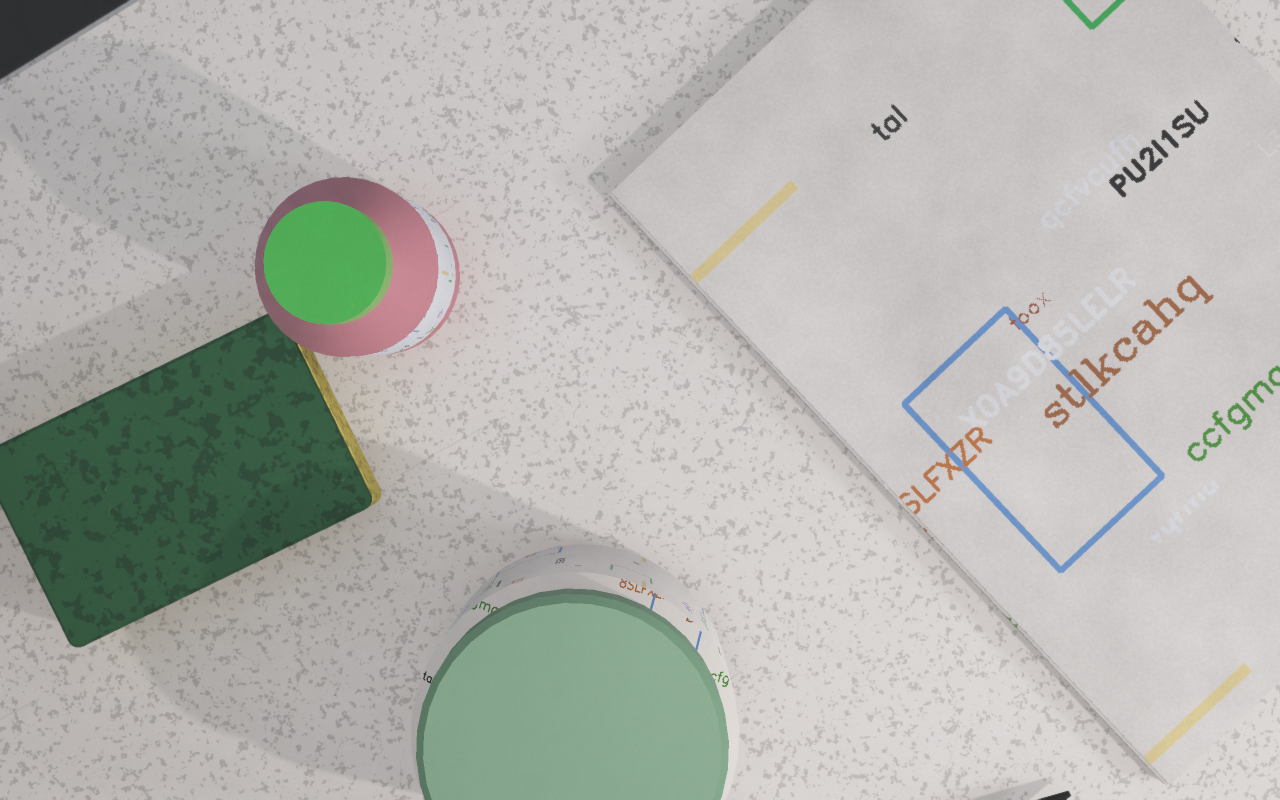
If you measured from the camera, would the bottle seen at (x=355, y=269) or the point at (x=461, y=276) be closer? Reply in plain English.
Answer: In the depth comparison of the bottle seen at (x=355, y=269) and the point at (x=461, y=276), the closer one is the bottle seen at (x=355, y=269).
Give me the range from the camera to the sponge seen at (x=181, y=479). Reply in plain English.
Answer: The z-distance from the camera to the sponge seen at (x=181, y=479) is 568 mm.
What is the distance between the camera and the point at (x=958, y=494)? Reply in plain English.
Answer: Measured from the camera, the point at (x=958, y=494) is 585 mm away.
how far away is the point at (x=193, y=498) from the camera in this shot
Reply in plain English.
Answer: Along the camera's viewing axis, the point at (x=193, y=498) is 568 mm out.
